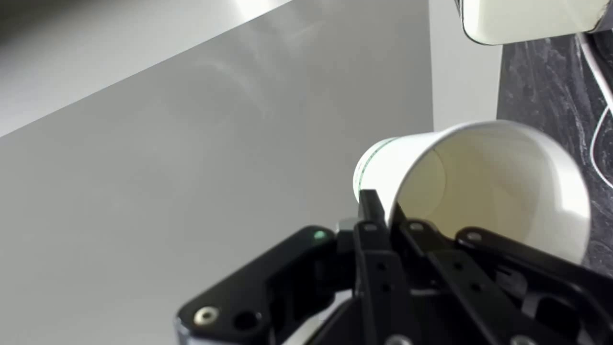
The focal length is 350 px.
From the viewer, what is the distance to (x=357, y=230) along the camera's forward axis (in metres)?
0.13

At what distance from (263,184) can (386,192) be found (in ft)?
2.38

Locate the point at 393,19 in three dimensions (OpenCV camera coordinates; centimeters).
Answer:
(18.4, -34.0, 77.5)

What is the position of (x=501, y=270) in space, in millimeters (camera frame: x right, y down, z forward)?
(60, 30, 110)

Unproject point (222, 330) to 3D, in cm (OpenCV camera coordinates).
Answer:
(-2.0, 3.7, 8.2)

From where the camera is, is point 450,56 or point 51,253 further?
point 450,56

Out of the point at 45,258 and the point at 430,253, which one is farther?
the point at 45,258

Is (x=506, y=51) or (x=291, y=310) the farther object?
(x=506, y=51)

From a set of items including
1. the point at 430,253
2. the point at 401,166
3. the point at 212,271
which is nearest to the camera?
the point at 430,253

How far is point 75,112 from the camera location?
2.048 feet

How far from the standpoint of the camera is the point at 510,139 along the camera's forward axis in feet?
0.55

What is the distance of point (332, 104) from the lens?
0.83 m

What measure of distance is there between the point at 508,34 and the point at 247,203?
647mm

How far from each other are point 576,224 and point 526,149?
0.04 m

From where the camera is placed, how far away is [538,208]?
0.570 ft

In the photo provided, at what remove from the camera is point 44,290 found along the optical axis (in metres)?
0.77

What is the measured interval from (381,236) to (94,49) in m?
0.78

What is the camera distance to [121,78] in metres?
0.63

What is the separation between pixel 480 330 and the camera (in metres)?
0.08

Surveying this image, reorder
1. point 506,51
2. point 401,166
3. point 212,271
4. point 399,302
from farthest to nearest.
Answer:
point 212,271
point 506,51
point 401,166
point 399,302

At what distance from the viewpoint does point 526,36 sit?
416mm

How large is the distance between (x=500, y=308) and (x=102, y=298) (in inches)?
38.17

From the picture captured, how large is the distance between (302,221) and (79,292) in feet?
1.82
